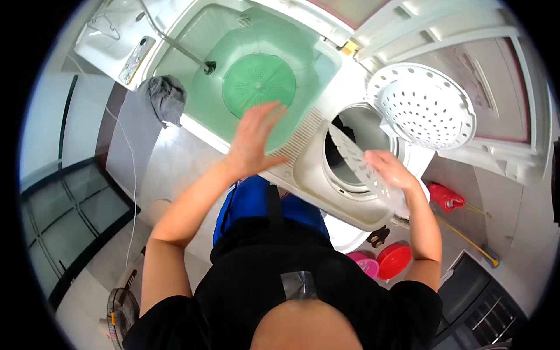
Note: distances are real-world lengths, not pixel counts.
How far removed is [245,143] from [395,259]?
2.208 metres

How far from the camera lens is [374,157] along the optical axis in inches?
12.23

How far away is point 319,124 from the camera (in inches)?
14.70

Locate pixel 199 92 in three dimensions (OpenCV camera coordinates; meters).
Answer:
(-0.389, -0.369, 0.601)

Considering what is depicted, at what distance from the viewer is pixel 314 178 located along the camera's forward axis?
422mm

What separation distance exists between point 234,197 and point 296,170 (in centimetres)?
21.2

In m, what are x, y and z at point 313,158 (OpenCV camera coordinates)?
(0.048, -0.054, 0.410)

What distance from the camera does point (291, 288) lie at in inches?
7.32

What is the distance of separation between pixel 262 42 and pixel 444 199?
1432 millimetres

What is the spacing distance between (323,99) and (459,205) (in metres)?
1.302

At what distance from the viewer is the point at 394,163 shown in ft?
1.002

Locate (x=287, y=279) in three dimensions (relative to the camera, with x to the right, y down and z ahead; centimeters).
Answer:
(-0.7, 11.7, 19.0)

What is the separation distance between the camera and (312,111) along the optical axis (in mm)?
366

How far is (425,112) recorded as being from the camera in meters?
0.241

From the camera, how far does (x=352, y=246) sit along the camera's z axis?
1.122 m

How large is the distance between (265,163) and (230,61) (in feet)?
2.219

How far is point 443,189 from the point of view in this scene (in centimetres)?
90.8
